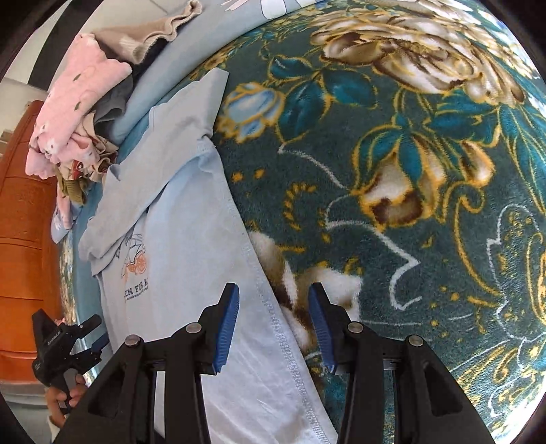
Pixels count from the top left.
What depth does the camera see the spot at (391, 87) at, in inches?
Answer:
roughly 4.4 in
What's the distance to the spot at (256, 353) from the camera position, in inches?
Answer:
roughly 5.1 in
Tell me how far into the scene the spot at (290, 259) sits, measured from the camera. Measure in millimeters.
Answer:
roughly 134 mm
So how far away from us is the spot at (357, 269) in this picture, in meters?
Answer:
roughly 0.114 m
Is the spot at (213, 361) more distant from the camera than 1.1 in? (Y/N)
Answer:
Y
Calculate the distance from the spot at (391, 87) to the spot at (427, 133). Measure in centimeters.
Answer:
roughly 4.8 cm
